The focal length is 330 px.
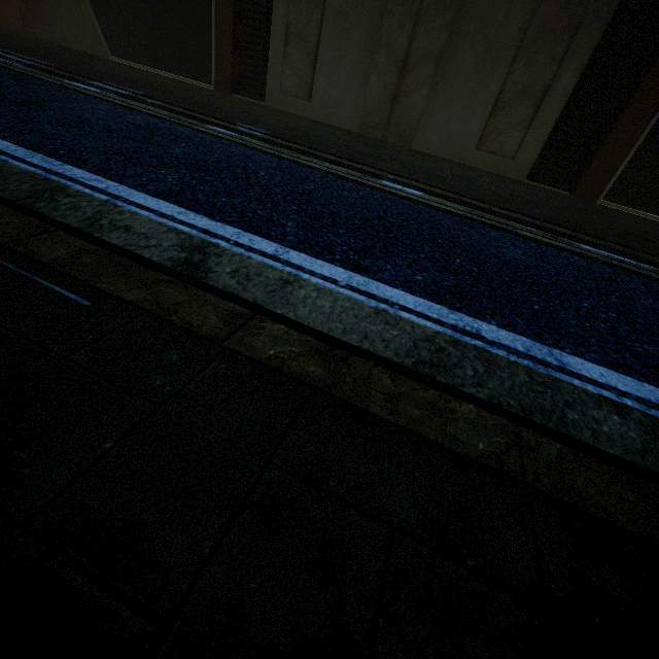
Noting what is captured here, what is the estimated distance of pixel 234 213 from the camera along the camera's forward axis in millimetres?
2609

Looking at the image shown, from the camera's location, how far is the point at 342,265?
90.0 inches

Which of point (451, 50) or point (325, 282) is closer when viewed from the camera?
point (325, 282)

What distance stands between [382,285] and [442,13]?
9.11m

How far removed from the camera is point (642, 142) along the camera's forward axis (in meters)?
7.54

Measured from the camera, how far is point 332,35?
338 inches

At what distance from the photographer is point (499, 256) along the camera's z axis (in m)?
3.21

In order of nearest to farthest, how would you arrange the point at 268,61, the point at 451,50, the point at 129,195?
the point at 129,195 < the point at 451,50 < the point at 268,61

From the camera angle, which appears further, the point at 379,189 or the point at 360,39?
the point at 360,39

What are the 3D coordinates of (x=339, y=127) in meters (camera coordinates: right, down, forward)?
(0.28, -5.88, 9.58)

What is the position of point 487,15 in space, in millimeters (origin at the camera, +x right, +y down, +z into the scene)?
(3549, -7040, 7398)

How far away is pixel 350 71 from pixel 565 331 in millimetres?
9625

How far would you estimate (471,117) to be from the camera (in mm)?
8391

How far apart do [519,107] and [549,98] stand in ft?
2.01

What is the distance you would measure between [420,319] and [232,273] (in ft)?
3.69

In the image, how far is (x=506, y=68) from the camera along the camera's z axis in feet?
25.3

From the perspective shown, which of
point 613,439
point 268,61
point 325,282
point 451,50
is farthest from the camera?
point 268,61

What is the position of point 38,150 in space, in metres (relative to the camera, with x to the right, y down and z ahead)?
(-2.46, -1.51, 2.78)

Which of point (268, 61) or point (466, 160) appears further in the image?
point (268, 61)

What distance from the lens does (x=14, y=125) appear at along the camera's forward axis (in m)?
3.21

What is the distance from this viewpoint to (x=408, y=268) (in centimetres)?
249

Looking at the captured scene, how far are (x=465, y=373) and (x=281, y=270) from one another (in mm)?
1203

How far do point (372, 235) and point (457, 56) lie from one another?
807 centimetres
